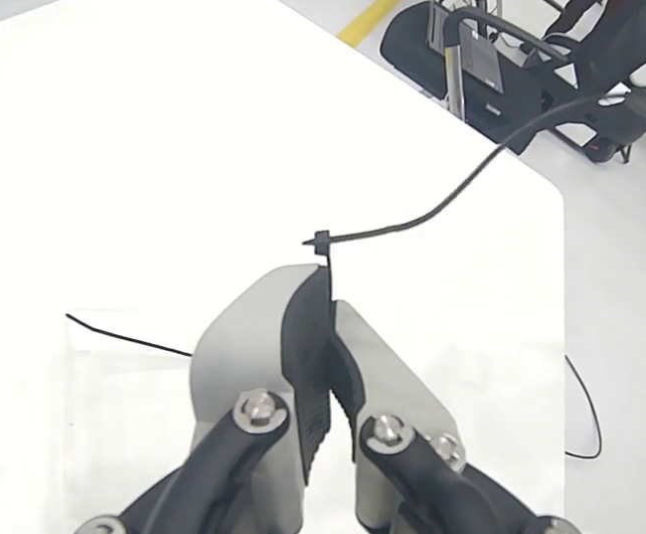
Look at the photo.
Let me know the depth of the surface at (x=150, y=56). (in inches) 18.3 inches from the camera.
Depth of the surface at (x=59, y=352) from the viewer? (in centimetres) Around 26.0 centimetres.
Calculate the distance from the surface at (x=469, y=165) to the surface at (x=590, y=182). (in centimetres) Somewhere around 219.2 centimetres.
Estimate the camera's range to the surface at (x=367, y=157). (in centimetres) 51.6 centimetres from the camera.
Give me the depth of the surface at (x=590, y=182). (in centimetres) Depth: 241.9 centimetres.
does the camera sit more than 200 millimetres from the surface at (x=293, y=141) Yep.
